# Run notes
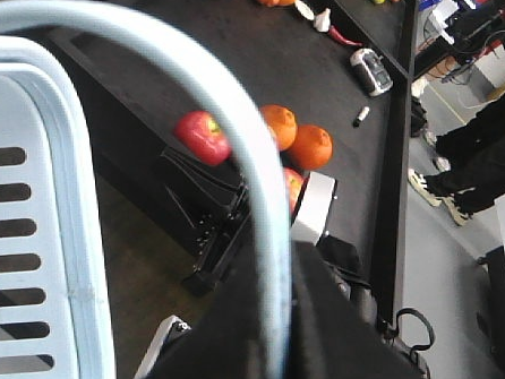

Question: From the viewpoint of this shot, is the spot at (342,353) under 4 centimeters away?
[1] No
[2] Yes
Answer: 1

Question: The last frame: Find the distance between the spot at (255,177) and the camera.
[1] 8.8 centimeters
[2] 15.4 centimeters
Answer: 1

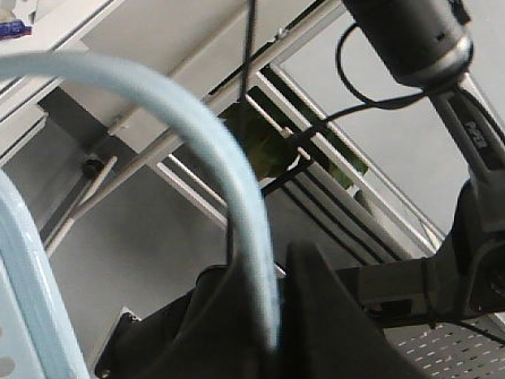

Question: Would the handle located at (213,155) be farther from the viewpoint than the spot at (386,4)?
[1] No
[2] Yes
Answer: 1

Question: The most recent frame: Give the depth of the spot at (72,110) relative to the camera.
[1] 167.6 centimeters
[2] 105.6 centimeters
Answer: 1

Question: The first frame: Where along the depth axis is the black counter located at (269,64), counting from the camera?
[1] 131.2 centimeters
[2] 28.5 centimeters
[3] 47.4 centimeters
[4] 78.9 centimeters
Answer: 1

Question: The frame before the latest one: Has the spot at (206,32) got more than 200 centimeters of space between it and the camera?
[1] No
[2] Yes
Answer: 1

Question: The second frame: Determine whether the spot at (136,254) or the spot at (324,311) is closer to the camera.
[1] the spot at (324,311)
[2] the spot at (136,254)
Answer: 1

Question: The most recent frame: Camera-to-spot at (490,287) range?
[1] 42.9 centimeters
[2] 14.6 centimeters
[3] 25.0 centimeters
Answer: 1

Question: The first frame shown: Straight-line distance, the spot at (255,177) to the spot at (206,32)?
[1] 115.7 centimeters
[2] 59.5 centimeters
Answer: 1

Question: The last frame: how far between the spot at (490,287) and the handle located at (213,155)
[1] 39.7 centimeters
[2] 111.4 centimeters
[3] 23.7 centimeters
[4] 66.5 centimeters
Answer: 1

